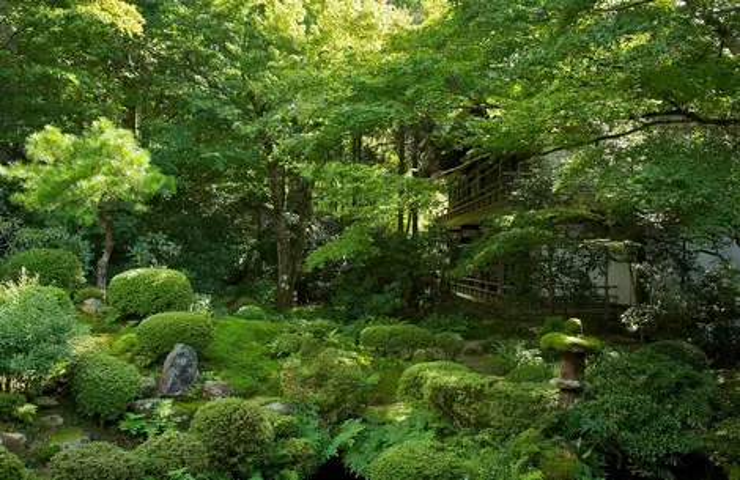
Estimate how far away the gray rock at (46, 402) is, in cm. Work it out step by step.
Edge pixels: (33, 402), (59, 402)
Physical size ≈ 34.7 cm
Apparent size = 59 - 33 = 26 px
Focal length ≈ 580 px
Depth = focal length · physical size / apparent size = 580 · 34.7 / 26 = 774.1 cm
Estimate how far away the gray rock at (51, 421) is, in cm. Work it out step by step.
Edge pixels: (39, 421), (64, 419)
Physical size ≈ 31.6 cm
Apparent size = √((64 - 39)² + (421 - 419)²) = 25 px
Depth = focal length · physical size / apparent size = 580 · 31.6 / 25 = 733.1 cm
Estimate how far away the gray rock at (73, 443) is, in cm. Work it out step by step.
Edge pixels: (60, 447), (90, 439)
Physical size ≈ 37.7 cm
Apparent size = √((90 - 60)² + (447 - 439)²) = 31 px
Depth = focal length · physical size / apparent size = 580 · 37.7 / 31 = 705.4 cm
